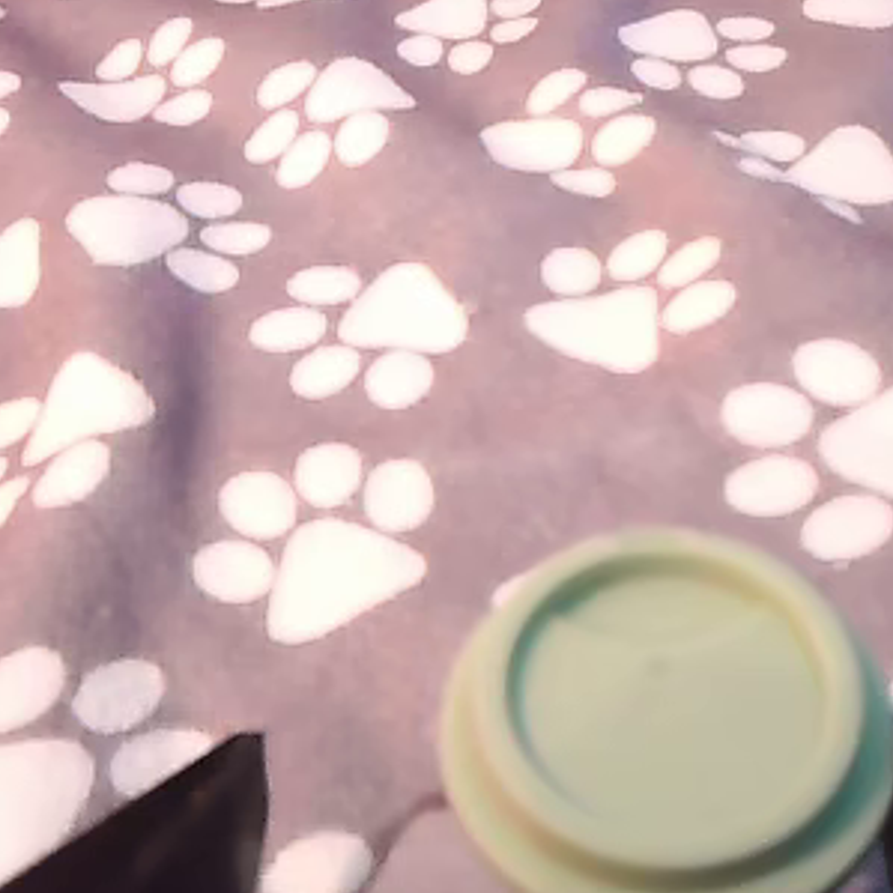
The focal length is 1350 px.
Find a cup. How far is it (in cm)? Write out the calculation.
Pixel: (670, 733)
Edges: (503, 873), (860, 657)
Span in pixels = √((860 - 503)² + (873 - 657)²) = 417 px
Actual span ≈ 3.3 cm
Distance from the camera = focal length × actual span / span in pixels = 1350 × 3.3 / 417 = 10.7 cm
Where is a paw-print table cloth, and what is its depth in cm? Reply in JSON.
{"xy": [79, 374], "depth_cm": 20.3}
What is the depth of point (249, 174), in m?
0.239
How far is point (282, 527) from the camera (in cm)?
17.9
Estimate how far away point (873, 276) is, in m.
0.197
